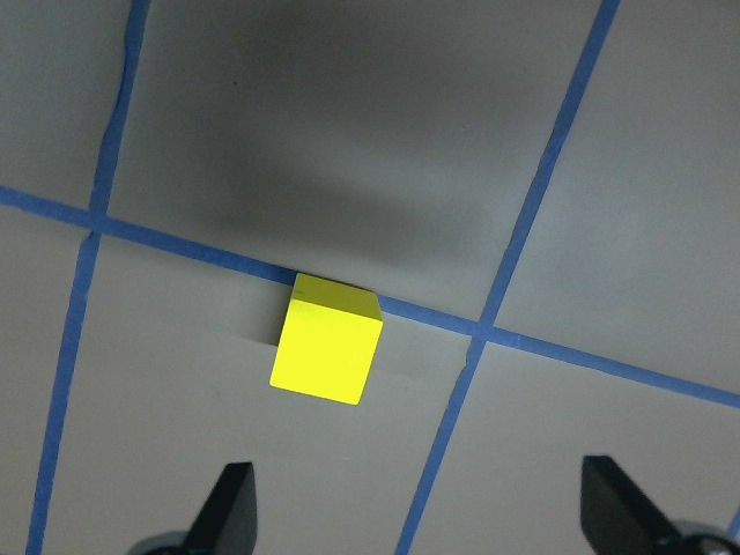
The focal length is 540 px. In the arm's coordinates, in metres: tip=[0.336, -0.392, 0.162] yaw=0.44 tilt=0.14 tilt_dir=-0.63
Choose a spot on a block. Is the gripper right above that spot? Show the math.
Block: at (326, 338)
Spot straight below the gripper: (382, 336)
Error right in the picture ≈ -0.029 m
Error up in the picture ≈ 0.000 m
Picture right, in the arm's axes = (cos(yaw), sin(yaw)) = (cos(0.44), sin(0.44)) = (0.905, 0.426)
Picture up, in the arm's axes = (-sin(yaw), cos(yaw)) = (-0.426, 0.905)
Move = error right × picture right + error up × picture up = -0.029 × (0.905, 0.426) + 0.000 × (-0.426, 0.905) = (-0.026, -0.012) m
New position = tip + move = (0.336, -0.392) + (-0.026, -0.012) = (0.310, -0.404) m
Distance to move = √((-0.026)² + (-0.012)²) = 0.029 m
Lined up (within 0.02 m)? 0.029 ≥ 0.02, so no
